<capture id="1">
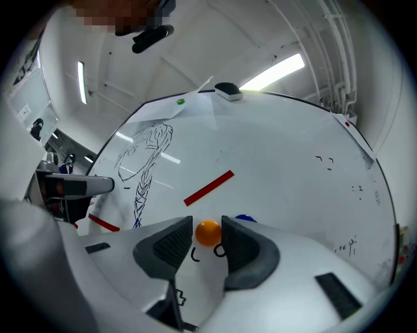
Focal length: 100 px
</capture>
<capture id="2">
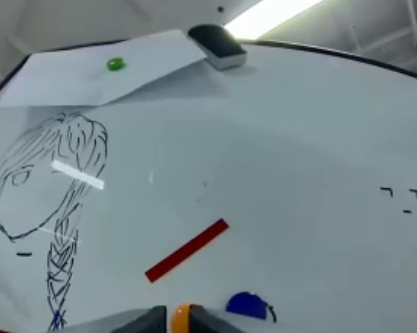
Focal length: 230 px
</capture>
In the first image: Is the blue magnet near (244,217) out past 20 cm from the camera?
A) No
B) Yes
A)
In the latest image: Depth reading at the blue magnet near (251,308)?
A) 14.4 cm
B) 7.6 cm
A)
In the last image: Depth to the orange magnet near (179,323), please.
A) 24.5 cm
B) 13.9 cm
B)
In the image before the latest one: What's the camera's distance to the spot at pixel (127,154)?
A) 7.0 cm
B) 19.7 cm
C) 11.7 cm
B)
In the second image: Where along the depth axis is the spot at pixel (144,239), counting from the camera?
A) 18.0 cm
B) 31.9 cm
A)
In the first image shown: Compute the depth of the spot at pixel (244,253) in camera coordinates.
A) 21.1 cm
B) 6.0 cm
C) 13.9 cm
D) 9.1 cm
B)
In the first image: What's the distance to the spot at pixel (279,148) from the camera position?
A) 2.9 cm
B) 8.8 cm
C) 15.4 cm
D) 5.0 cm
C)
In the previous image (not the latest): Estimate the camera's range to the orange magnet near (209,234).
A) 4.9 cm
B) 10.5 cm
B)
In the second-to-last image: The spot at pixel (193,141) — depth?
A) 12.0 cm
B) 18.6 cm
B)
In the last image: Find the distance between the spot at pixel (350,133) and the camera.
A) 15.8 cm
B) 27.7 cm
B)
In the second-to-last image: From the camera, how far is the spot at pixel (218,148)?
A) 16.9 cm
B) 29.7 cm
A)
